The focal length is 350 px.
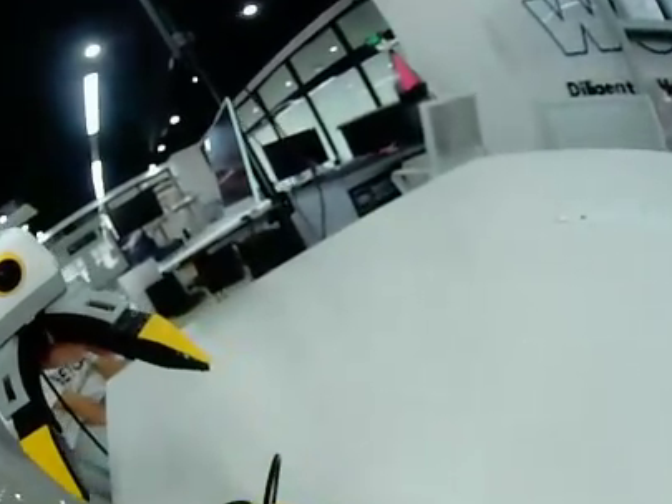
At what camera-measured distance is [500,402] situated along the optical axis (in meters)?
0.186

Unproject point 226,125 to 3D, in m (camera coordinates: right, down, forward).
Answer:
(-0.222, -0.287, 0.711)

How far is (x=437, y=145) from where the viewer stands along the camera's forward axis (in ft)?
5.077

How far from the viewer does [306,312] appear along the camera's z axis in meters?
0.414

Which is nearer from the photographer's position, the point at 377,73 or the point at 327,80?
the point at 377,73

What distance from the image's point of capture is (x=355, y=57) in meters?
3.082

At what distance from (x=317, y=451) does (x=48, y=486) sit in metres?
0.232

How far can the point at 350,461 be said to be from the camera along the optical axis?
181 millimetres

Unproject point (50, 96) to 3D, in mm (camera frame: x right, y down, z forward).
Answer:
(-2172, -1477, 1997)

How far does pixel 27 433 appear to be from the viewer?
0.112m

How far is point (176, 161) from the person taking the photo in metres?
4.350

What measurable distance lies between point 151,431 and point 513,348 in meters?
0.330

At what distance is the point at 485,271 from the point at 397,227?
27.7cm

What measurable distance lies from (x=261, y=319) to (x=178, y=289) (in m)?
3.003

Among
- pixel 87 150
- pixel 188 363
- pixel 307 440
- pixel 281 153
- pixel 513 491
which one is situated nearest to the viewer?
pixel 513 491

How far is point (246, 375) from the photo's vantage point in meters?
0.321

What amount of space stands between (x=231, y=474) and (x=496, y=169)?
0.876 meters

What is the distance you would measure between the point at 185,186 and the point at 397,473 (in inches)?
187.57

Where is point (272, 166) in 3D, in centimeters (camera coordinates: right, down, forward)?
(-42.9, -62.7, 246.9)

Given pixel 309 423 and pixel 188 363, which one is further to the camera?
pixel 309 423

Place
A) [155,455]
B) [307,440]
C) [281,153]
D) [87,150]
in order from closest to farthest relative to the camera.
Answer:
[307,440] → [155,455] → [281,153] → [87,150]

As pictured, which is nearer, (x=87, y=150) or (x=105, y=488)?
(x=105, y=488)

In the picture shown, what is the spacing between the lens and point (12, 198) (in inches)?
104.91
